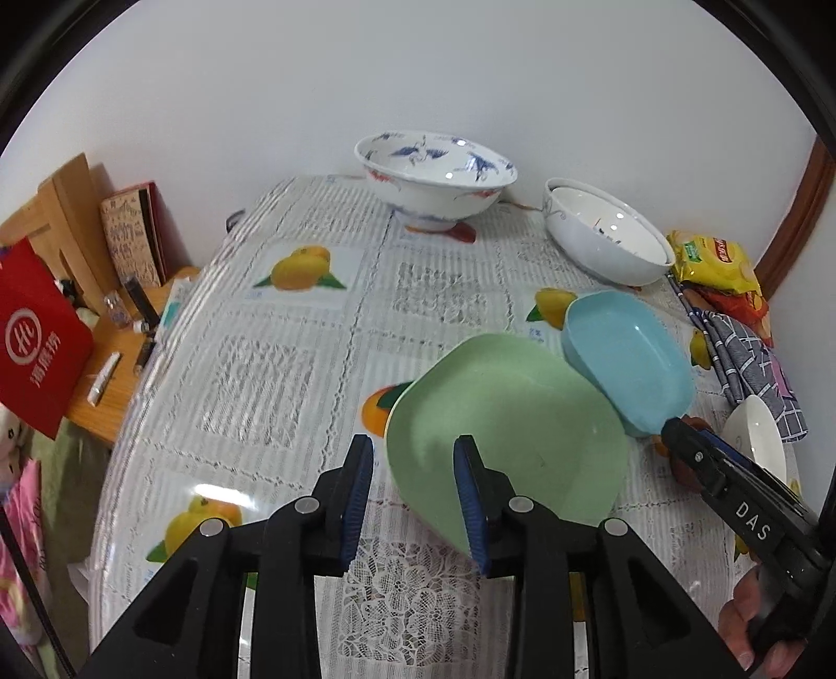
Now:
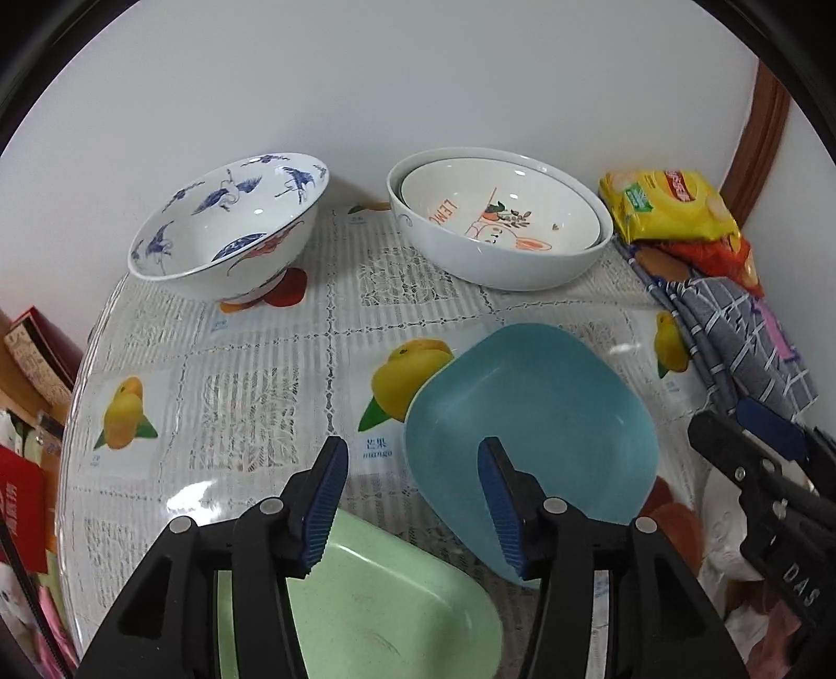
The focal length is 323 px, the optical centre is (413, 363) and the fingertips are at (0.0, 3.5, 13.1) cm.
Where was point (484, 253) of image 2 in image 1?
[606, 247]
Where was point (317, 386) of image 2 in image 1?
[494, 291]
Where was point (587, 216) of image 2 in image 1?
[659, 251]
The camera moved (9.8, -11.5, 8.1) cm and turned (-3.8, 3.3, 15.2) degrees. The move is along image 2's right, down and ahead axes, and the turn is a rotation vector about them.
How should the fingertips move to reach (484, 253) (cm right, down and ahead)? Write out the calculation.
Same point in image 1: (606, 247)
Lens distortion: too large to triangulate
Estimated depth ≈ 19.0 cm
Right of the camera ≈ 4.4 cm
Down from the camera ≈ -6.9 cm
From the fingertips = (right, down, depth) − fingertips = (4.4, -6.9, 19.0) − (0.0, 3.5, 13.1) = (4.4, -10.4, 5.9) cm
If I closed now, would that point be between the fingertips? no
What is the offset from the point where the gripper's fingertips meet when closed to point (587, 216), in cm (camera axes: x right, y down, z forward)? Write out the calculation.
Same point in image 1: (659, 251)
Lens distortion: too large to triangulate
Estimated depth ≈ 24.0 cm
Right of the camera ≈ 15.8 cm
Down from the camera ≈ -13.4 cm
From the fingertips = (right, down, depth) − fingertips = (15.8, -13.4, 24.0) − (0.0, 3.5, 13.1) = (15.8, -16.9, 10.9) cm
If I closed now, would that point be between the fingertips? no
